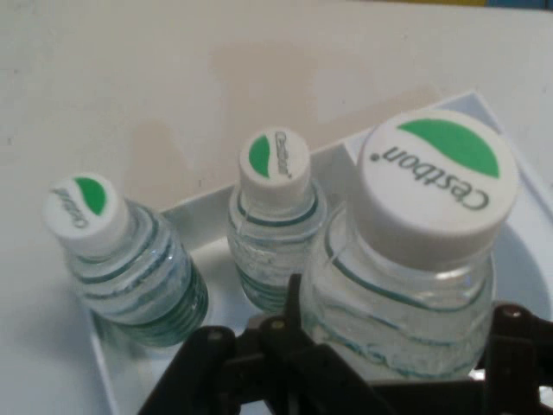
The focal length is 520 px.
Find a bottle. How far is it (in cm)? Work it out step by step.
Location: (135, 276)
Endpoints: (74, 287), (174, 231)
Size in the image = √((174 − 74)² + (287 − 231)²) = 115 px
Physical size ≈ 5.7 cm
Distance from the camera = focal length × physical size ÷ size in the image = 520 × 5.7 ÷ 115 = 25.8 cm
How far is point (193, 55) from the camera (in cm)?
51.3
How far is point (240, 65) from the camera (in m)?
0.507
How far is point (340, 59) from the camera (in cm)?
50.8
